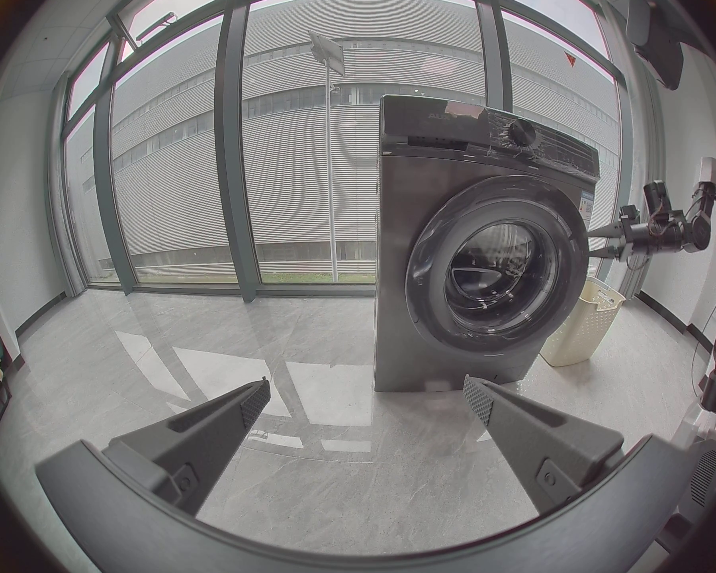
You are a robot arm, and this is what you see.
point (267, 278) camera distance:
1.351 m.
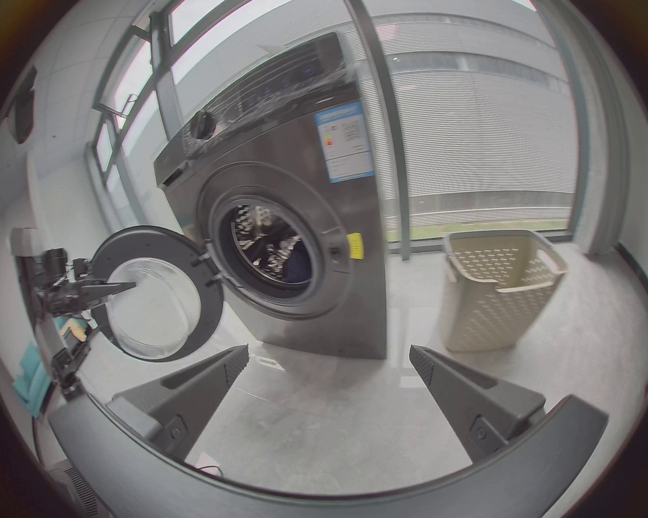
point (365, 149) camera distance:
0.227 m.
